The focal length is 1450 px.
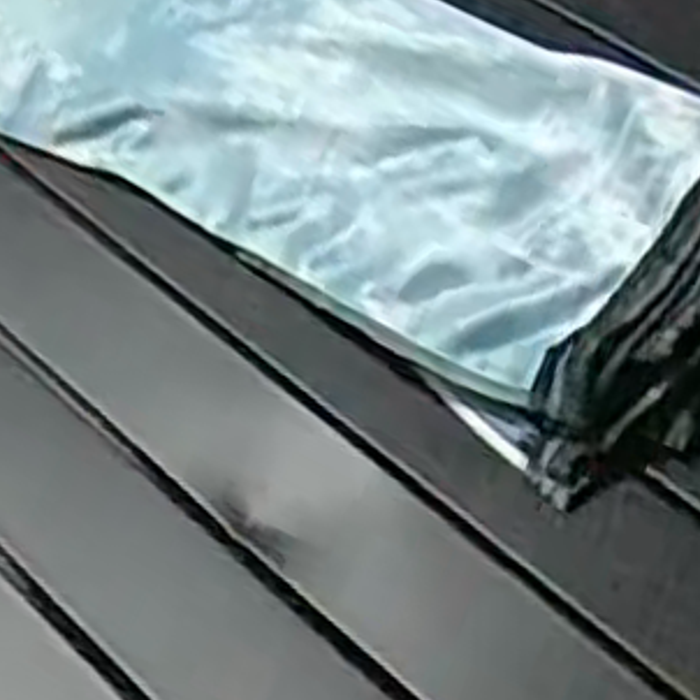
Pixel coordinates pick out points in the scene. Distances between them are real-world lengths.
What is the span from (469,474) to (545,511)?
0.030 metres

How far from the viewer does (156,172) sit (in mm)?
580

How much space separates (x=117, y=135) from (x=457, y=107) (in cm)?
14.0

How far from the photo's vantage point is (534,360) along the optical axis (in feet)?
1.641

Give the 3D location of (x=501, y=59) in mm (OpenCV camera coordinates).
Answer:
(61, -118, 583)

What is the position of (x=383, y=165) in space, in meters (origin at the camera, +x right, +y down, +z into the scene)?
(0.013, -0.071, 0.555)

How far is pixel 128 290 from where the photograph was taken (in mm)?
560

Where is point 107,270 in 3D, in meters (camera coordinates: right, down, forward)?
(-0.095, -0.032, 0.566)

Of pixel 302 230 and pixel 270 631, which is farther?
pixel 302 230

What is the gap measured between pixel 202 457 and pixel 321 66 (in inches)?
6.85

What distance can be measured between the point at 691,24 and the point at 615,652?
340 millimetres

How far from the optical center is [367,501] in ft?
1.634

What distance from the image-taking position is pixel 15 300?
22.01 inches

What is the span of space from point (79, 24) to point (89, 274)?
5.15 inches

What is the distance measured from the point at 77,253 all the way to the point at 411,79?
0.494 ft

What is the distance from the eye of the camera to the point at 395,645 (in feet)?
1.545

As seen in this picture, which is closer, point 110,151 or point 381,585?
point 381,585

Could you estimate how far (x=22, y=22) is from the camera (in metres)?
0.636

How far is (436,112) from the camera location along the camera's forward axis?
1.861 feet

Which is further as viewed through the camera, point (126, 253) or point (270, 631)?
point (126, 253)

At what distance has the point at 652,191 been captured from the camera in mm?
528
